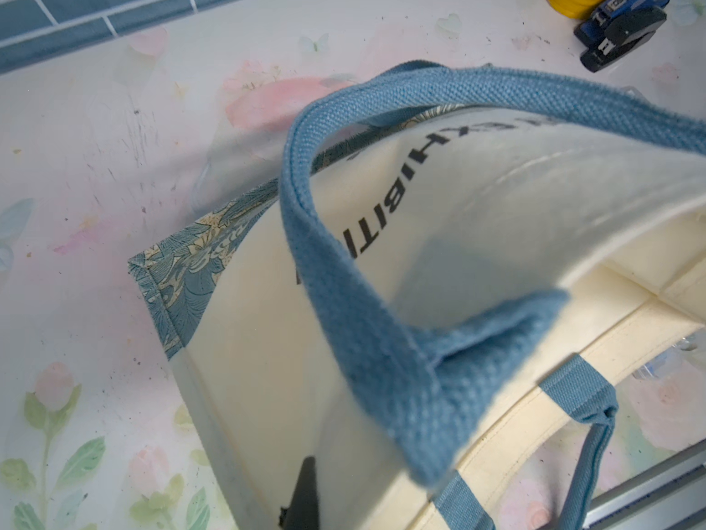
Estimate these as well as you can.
Between the point at (x=118, y=502) and the point at (x=265, y=125), which is nearer the lens? -> point at (x=118, y=502)
If I'm looking through this camera, how far away is the point at (x=440, y=14)? Use millimeters. No need to be exact. -> 481
Along the viewing direction, how far away is the point at (x=69, y=381)? Use millimeters. No need to be exact. -> 281
For my depth test, please say which of the point at (x=158, y=198) and the point at (x=597, y=49) is the farther object. -> point at (x=597, y=49)
Quick check: how far is the point at (x=597, y=49) from the point at (x=158, y=198)? Use millimeters. No need to be exact. -> 596
